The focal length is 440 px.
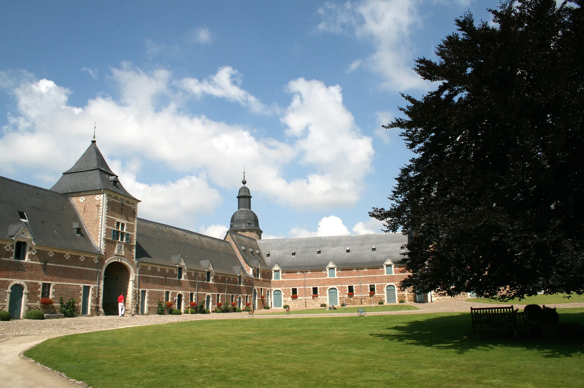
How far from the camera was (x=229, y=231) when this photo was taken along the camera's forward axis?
5128 centimetres

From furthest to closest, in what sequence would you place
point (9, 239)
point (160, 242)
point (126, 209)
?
point (160, 242)
point (126, 209)
point (9, 239)

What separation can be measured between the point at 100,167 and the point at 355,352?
24422 mm

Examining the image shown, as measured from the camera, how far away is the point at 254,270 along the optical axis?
49375mm

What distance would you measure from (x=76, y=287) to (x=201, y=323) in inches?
358

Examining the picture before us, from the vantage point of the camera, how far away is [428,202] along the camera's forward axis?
1388 centimetres

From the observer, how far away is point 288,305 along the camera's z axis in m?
51.0

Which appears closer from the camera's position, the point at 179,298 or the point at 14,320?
the point at 14,320

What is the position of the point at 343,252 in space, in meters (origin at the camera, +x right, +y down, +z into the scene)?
(6.15, 7.06, 53.03)

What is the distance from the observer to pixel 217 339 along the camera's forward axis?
14789 mm

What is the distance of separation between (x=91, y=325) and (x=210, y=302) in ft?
67.5

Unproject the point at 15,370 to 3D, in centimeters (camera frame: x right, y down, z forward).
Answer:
(-609, 389, 976)

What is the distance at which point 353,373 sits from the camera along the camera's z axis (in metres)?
9.05

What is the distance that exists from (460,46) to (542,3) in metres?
2.41

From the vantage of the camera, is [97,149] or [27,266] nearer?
[27,266]

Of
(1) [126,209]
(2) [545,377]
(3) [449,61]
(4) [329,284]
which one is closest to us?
(2) [545,377]

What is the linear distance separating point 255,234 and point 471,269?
4884cm

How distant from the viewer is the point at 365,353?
11.6m

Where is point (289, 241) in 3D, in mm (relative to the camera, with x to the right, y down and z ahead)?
(-329, 6055, 56844)

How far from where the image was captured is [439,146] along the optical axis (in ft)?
48.3

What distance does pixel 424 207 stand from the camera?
1341 cm

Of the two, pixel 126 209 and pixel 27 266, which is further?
pixel 126 209

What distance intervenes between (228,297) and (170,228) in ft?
28.7
